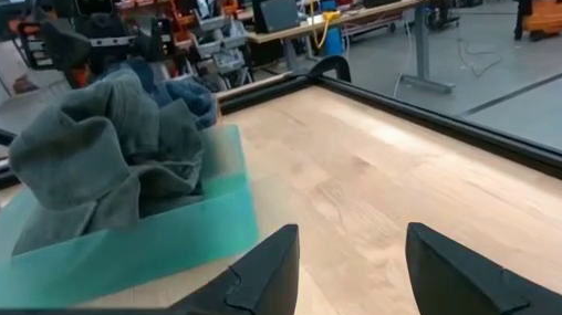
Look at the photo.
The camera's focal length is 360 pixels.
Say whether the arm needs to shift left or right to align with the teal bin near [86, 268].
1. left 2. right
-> 1.
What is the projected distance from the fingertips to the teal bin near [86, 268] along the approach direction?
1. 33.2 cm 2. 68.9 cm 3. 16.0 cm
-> 3.
